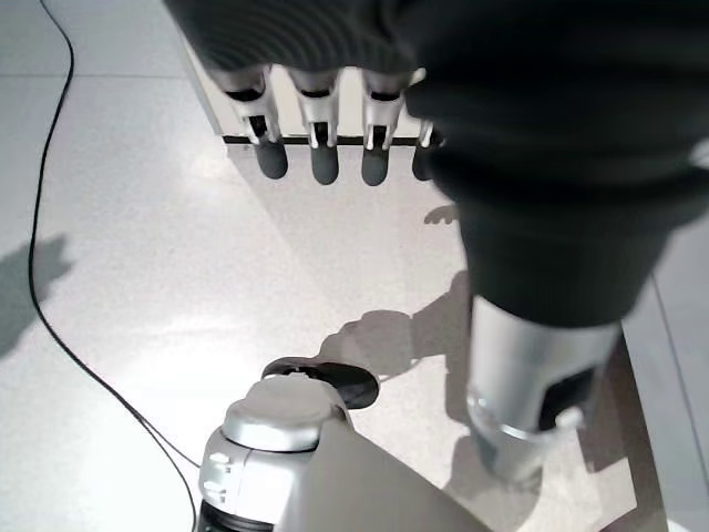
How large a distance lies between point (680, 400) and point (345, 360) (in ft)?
1.48

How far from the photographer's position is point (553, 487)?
0.55 m

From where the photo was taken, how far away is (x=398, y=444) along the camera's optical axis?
0.56m

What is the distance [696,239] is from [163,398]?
76.4cm

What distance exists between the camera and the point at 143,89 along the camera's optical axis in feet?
2.31

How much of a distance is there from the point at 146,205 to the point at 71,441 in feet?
1.36

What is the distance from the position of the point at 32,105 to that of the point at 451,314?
3.031 feet

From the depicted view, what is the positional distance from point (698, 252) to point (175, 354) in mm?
741

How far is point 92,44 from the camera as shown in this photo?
72.8cm

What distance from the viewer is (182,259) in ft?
2.02

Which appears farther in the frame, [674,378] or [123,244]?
[123,244]

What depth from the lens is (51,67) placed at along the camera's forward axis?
0.71 meters

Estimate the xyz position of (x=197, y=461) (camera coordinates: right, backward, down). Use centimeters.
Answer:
(-23.6, -53.0, 26.0)

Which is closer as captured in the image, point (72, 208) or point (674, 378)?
point (674, 378)

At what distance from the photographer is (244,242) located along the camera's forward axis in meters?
0.63

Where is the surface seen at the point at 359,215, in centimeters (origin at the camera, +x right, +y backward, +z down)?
(1.9, -66.5, -15.5)

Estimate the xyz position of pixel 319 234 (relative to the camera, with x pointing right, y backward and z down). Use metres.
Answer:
(-0.058, -0.647, -0.115)

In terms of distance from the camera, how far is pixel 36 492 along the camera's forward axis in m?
0.51

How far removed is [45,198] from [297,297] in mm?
505

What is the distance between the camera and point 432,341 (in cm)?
60.5
